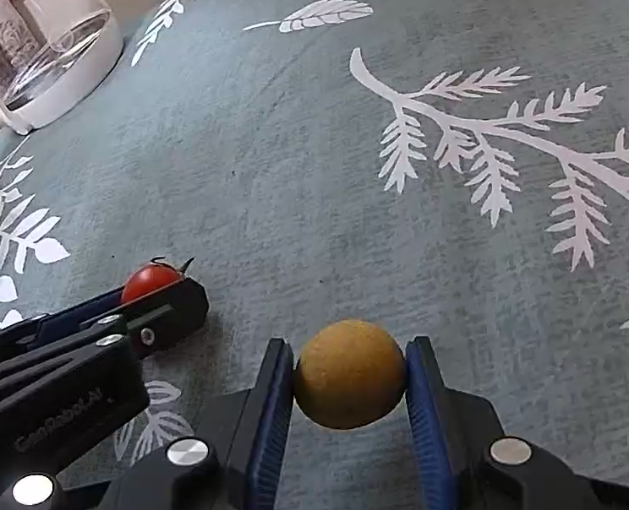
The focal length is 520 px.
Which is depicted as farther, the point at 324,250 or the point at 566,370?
the point at 324,250

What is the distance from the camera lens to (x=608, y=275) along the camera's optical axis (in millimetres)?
134

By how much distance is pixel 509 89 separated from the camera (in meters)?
0.200

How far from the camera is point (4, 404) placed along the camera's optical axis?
3.50 inches

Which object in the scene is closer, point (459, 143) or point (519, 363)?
point (519, 363)

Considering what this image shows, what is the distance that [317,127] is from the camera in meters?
0.238

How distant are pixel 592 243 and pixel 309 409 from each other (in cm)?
9.7

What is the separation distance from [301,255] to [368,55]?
0.415ft

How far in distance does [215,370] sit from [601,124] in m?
0.167

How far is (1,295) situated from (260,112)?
0.634ft

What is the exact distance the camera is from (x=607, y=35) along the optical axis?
0.197m

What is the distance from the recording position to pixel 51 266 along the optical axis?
269mm

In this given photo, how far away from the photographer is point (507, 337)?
0.138m

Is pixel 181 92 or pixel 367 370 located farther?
pixel 181 92

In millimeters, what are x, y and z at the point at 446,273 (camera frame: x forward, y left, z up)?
(160, -41, -6)

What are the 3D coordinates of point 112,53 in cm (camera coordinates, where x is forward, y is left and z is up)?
(46.0, 20.2, 19.5)

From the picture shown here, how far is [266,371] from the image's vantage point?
10.8 centimetres
